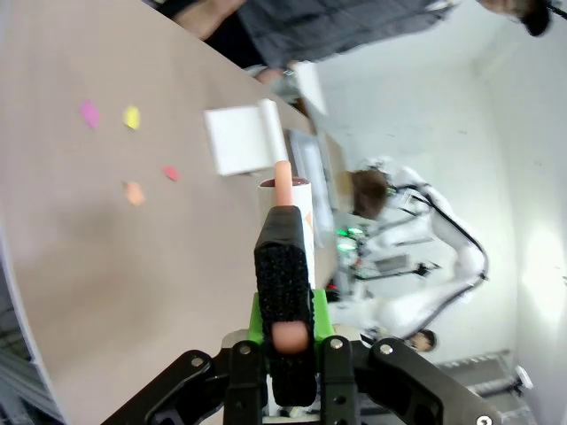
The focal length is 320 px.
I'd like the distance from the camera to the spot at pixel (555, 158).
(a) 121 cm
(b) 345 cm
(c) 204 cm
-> (c)
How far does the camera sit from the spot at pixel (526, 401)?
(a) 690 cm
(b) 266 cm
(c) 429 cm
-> (b)
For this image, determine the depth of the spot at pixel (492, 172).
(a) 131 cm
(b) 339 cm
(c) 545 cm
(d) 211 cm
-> (b)
